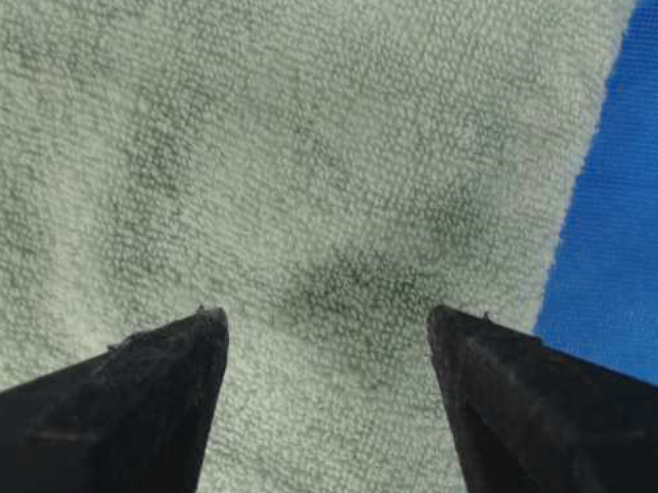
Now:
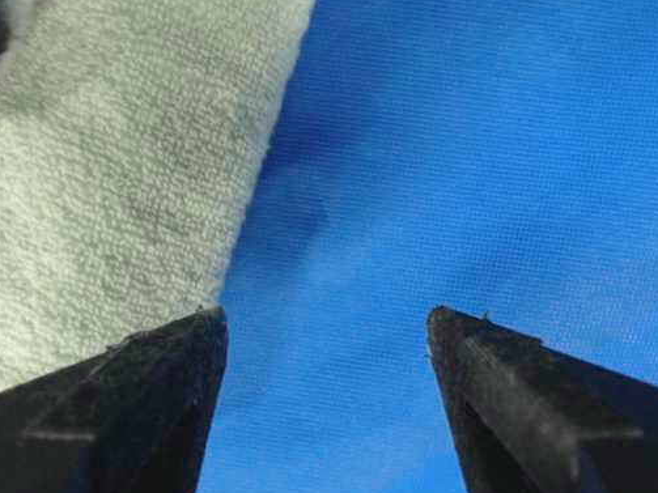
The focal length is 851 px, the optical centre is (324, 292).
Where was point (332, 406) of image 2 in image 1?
out of view
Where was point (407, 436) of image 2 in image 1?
out of view
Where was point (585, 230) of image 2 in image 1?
out of view
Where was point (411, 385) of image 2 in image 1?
out of view
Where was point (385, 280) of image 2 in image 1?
out of view
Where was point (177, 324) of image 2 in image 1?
on the gripper
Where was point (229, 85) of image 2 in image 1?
hidden
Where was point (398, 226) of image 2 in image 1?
out of view
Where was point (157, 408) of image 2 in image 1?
on the gripper
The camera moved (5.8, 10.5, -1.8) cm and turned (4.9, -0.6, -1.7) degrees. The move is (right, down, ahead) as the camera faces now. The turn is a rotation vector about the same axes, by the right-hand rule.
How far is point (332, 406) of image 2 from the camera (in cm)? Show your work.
Same point in image 1: out of view, so can't triangulate
Depth ≈ 25.9 cm
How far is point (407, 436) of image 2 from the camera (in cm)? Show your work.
Same point in image 1: out of view, so can't triangulate
Depth ≈ 25.7 cm
